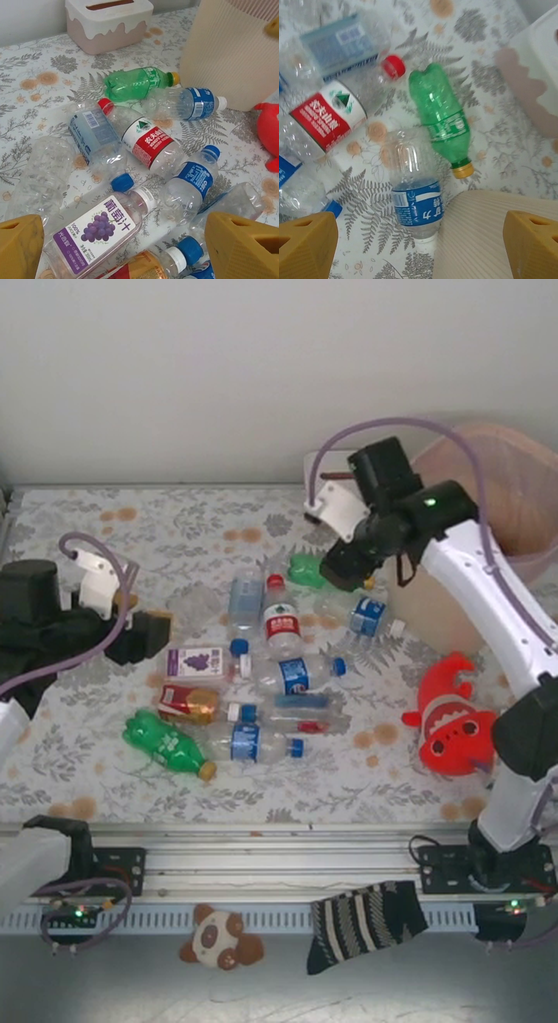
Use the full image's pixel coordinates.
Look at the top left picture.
Distance between the point at [180, 112] and the purple-labelled bottle at pixel [96, 231] please
Reply in plain English. From the point at [180, 112] to the purple-labelled bottle at pixel [96, 231] it is 10.5 inches.
Please report the distance between the lens and the purple-labelled bottle at pixel [96, 231]. Reply in plain English. The camera is separated from the purple-labelled bottle at pixel [96, 231] by 11.1 inches.
Using depth, how far is the point at [170, 24] from the point at [216, 84]? Reply in plain English. Straight-line distance, the point at [170, 24] to the point at [216, 84]: 13.3 inches.
Looking at this photo, what's the depth of the point at [170, 24]? Reply in plain English. The photo places the point at [170, 24] at a depth of 27.6 inches.
Range to the point at [180, 112]? Reply in plain English. The camera is separated from the point at [180, 112] by 17.4 inches.
Would you say the point at [127, 138] is behind the point at [216, 84], depth-wise, from the camera's view? no
Estimate the camera's range to the point at [54, 138]. Reply in plain English. The point at [54, 138] lies at roughly 12.8 inches from the camera.
